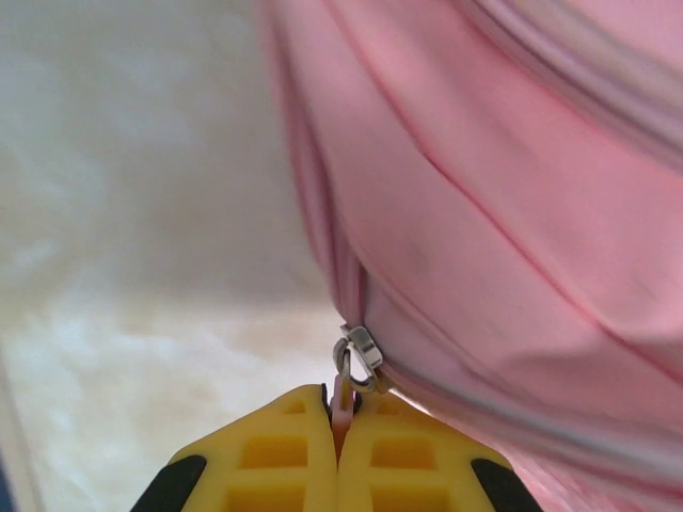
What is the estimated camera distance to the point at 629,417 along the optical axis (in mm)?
120

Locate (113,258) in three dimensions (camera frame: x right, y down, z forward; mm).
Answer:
(-68, 0, 128)

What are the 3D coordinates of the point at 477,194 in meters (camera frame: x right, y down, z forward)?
(0.039, -0.018, 0.114)

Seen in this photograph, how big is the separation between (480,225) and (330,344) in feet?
0.187

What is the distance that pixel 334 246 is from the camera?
0.119 meters

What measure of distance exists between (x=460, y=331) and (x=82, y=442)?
12.9 centimetres

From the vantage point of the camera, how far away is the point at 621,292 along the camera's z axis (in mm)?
115

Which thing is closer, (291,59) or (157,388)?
(291,59)

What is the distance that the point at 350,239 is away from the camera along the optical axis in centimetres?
11.6

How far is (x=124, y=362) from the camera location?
13.4 cm

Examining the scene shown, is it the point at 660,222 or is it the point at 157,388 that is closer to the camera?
the point at 660,222

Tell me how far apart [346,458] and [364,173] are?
2.90 inches

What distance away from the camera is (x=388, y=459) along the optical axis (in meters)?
0.072

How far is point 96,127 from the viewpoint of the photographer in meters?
0.121

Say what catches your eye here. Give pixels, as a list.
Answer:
- metal zip slider [359, 355]

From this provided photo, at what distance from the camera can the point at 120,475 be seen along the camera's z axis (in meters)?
0.141

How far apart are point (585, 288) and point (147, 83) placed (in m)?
0.136

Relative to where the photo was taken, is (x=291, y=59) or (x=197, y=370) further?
(x=197, y=370)
